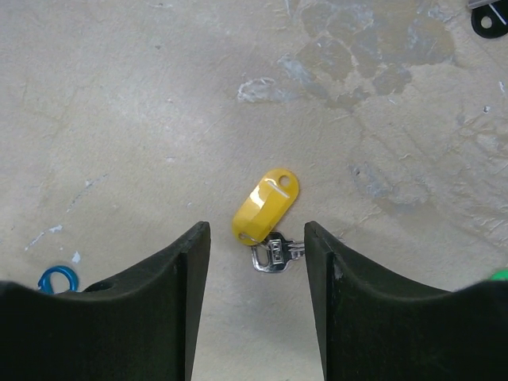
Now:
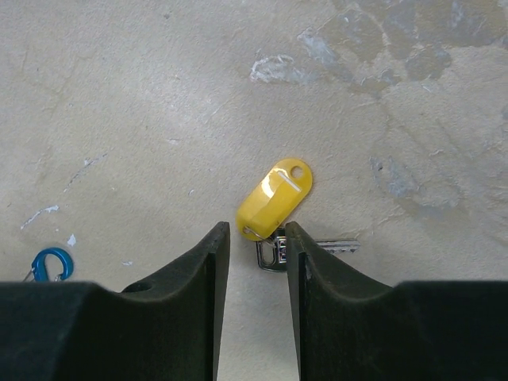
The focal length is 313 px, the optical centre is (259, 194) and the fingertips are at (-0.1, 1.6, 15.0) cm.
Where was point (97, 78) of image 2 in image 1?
[95, 105]
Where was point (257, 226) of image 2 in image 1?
[251, 232]
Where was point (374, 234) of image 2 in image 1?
[356, 232]
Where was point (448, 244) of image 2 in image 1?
[422, 236]
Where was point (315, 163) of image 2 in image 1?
[300, 171]
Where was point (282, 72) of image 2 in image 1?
[265, 93]
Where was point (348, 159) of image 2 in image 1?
[329, 167]
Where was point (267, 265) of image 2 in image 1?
[263, 267]
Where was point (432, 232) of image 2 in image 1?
[407, 227]
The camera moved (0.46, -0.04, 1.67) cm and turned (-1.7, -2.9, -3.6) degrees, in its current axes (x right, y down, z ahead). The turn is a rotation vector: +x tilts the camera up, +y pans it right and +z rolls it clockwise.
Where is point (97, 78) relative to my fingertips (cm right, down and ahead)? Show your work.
Same point in image 1: (95, 105)
Lens distortion: small
Without the rotation = (95, 105) rotated by (1.7, 2.9, 3.6) degrees = (119, 88)
Shift in x = 119 − 97 = 22 px
Pixels from centre = 119 − 259 = -140 px
Depth = (focal length × move right − pixels from centre × move ahead) ÷ shift = (313 × 0.46 − (-140) × 1.67) ÷ 22 = (143.98 − (-233.8)) ÷ 22 = 377.78 ÷ 22 = 17.2 cm
Right of the camera ≈ -9.0 cm
Down from the camera ≈ -6.5 cm
From the fingertips = (right, down, depth) − fingertips = (-9.0, -6.5, 17.2) − (-0.1, 1.6, 15.0) = (-8.9, -8.1, 2.2) cm
Is that point where the fingertips would close? no
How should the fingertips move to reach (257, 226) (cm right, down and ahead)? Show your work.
Same point in image 1: (251, 232)
Lens distortion: small
Without the rotation = (251, 232) rotated by (1.7, 2.9, 3.6) degrees = (265, 223)
Shift in x = 265 − 257 = 8 px, too small to triangulate
Depth by eye ≈ 16.2 cm
Right of the camera = (x − centre x) × depth ÷ focal length = (257 − 259) × 16.2 ÷ 313 = -0.1 cm
Down from the camera = (y − centre y) × depth ÷ focal length = (226 − 194) × 16.2 ÷ 313 = 1.7 cm
From the fingertips = (right, down, depth) − fingertips = (-0.1, 1.7, 16.2) − (-0.1, 1.6, 15.0) = (0.0, 0.1, 1.2) cm
Is that point where the fingertips would close? maybe
